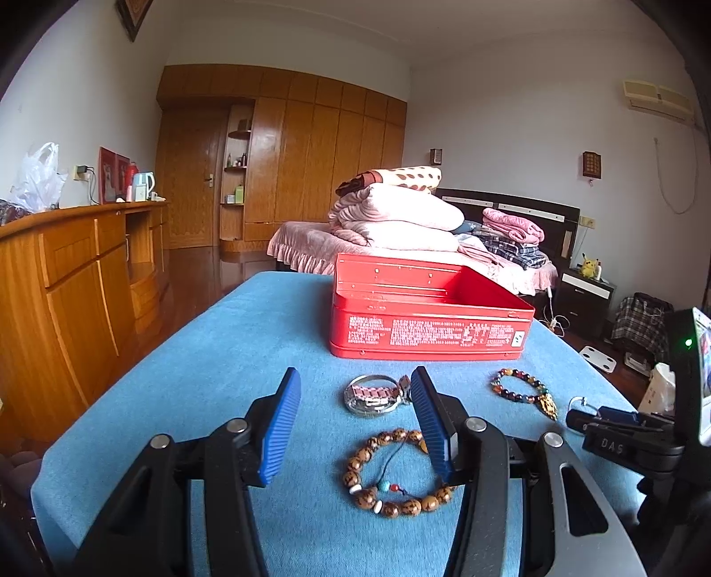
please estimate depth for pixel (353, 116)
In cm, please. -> About 318.1 cm.
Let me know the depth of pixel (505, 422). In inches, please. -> About 7.6 in.
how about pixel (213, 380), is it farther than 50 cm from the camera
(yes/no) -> No.
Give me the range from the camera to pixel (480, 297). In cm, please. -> About 42.2 cm.
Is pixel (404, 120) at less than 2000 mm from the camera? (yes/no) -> No.
